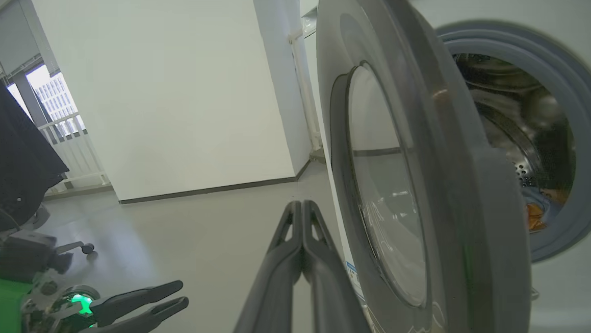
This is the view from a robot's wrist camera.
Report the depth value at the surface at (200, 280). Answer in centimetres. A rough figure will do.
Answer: approximately 92 centimetres
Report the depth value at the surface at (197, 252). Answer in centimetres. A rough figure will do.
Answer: approximately 112 centimetres
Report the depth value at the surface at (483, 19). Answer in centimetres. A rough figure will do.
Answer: approximately 24 centimetres
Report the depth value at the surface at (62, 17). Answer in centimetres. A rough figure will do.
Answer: approximately 159 centimetres
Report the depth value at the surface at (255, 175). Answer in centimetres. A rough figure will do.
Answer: approximately 162 centimetres
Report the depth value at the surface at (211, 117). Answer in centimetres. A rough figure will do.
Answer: approximately 158 centimetres
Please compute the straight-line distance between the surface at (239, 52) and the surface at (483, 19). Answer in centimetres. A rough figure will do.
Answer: approximately 133 centimetres
